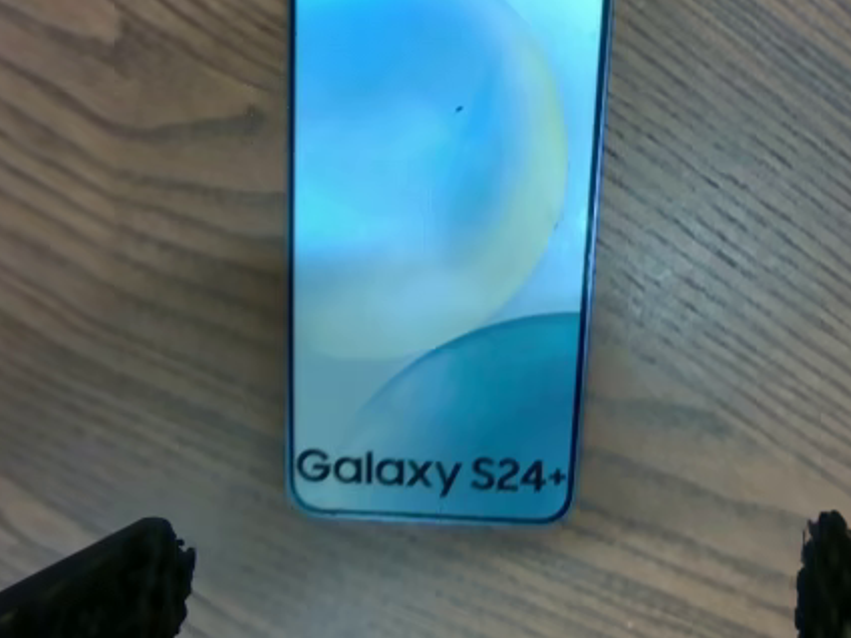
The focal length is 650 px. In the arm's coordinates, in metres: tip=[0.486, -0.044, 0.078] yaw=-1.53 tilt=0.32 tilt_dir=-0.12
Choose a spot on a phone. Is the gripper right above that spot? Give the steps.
Phone: at (448, 73)
Spot straight below the gripper: (483, 416)
Gap right in the picture ≈ -0.009 m
Gap up in the picture ≈ 0.084 m
Picture right, in the arm's axes = (cos(yaw), sin(yaw)) = (cos(-1.53), sin(-1.53)) = (0.041, -0.999)
Picture up, in the arm's axes = (-sin(yaw), cos(yaw)) = (0.999, 0.041)
Move = gap right × picture right + gap up × picture up = -0.009 × (0.041, -0.999) + 0.084 × (0.999, 0.041) = (0.084, 0.012) m
Goal = tip + move = (0.486, -0.044) + (0.084, 0.012) = (0.570, -0.032) m
Distance to move = √(0.084² + 0.012²) = 0.085 m
Lined up (within 0.02 m)? 0.085 ≥ 0.02, so no
